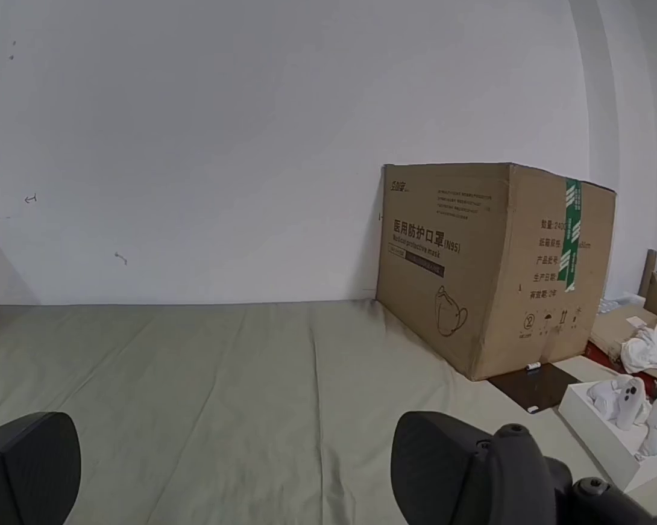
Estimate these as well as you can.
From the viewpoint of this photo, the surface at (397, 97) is 115.9 centimeters away.
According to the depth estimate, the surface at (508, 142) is 134.5 centimeters from the camera.
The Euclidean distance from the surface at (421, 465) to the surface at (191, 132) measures 111.1 centimeters.
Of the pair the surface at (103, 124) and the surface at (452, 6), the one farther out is the surface at (452, 6).
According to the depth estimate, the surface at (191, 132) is 98.0 centimeters from the camera.
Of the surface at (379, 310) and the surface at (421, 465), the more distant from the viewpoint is the surface at (379, 310).
